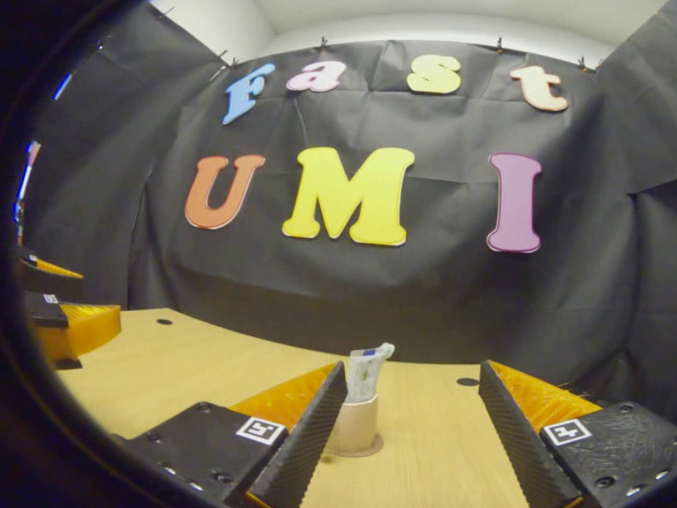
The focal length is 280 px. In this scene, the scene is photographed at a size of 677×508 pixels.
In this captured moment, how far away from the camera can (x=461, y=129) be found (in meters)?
0.706

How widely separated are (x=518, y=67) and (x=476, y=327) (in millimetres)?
1129

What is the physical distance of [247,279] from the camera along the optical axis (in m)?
0.798

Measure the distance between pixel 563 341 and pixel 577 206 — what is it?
438mm

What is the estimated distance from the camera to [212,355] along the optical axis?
61.0 cm

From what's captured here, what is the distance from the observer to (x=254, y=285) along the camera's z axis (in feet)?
2.582

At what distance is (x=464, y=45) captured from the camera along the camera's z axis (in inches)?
29.57

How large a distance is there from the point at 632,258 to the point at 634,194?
0.747 ft

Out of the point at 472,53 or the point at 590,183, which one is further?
the point at 472,53

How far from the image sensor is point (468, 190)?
64.6 cm

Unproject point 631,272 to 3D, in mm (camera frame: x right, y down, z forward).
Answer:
(778, 72, 415)

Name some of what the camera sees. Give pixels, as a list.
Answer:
- round coaster (370,450)

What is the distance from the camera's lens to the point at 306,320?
74.8 centimetres

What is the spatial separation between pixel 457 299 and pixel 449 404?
0.323 metres

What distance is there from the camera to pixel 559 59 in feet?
1.972

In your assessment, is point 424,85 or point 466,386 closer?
point 466,386

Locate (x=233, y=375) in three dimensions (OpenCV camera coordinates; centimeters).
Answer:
(-25.2, 29.2, 51.6)

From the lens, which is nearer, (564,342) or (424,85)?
(564,342)
